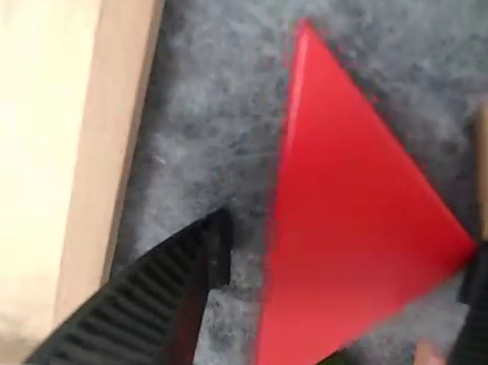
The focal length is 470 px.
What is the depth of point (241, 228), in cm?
11.7
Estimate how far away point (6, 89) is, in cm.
10.5
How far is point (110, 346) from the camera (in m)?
0.080
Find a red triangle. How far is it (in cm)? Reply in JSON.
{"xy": [338, 163], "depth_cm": 10.1}
